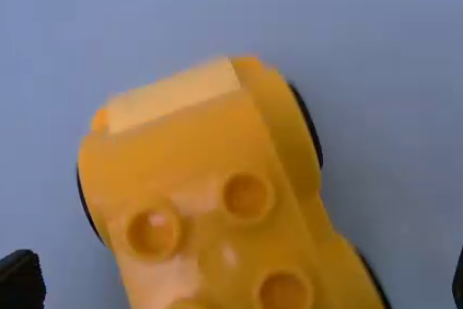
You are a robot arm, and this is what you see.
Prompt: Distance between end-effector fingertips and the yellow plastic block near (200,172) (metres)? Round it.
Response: 0.03

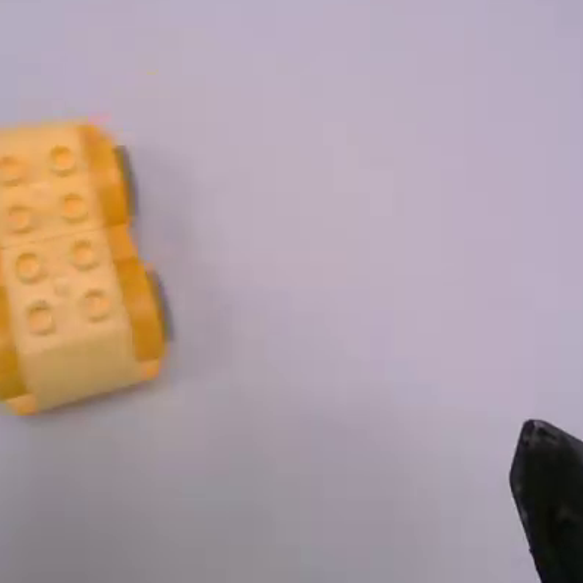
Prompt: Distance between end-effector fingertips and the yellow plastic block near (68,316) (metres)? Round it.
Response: 0.09

